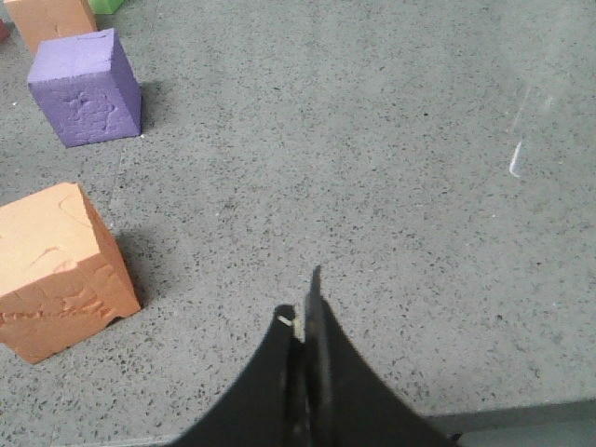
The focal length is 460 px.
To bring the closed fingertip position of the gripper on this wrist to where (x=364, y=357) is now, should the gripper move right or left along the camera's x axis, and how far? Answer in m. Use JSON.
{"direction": "right", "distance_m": 0.033}

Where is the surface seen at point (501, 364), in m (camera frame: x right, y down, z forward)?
(0.103, 0.076, 0.231)

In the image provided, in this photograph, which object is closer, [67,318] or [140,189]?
[67,318]

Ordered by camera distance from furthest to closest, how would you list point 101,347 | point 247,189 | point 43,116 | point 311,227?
point 43,116
point 247,189
point 311,227
point 101,347

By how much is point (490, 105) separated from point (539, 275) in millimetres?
153

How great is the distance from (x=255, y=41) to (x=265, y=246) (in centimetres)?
24.6

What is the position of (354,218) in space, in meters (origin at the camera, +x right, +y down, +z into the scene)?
(0.038, 0.004, 0.297)

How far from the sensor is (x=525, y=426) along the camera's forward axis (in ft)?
0.771

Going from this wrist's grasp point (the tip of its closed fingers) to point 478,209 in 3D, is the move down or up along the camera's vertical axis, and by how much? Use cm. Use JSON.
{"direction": "up", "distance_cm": 3.4}

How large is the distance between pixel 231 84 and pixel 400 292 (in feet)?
0.797

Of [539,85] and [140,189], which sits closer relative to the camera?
[140,189]

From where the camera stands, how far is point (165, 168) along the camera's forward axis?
341 mm

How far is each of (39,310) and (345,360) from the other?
7.69 inches

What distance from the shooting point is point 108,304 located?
9.78 inches

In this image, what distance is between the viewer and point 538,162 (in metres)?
0.315

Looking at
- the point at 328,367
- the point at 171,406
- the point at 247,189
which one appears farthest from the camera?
the point at 247,189

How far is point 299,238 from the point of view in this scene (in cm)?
29.0

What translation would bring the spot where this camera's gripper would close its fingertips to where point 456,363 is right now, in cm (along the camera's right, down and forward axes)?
(7.8, 4.4, 11.6)

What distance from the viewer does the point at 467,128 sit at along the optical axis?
13.53 inches

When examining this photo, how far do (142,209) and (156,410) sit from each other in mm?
137

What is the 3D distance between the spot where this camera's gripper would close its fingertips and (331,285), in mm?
152

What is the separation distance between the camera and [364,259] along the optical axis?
0.907 feet

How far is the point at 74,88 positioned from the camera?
0.327 metres

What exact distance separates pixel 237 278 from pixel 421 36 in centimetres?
29.6

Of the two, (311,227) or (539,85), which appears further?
(539,85)

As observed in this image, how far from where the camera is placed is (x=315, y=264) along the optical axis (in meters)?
0.276

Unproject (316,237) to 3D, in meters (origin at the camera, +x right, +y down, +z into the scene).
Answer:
(0.013, 0.016, 0.289)
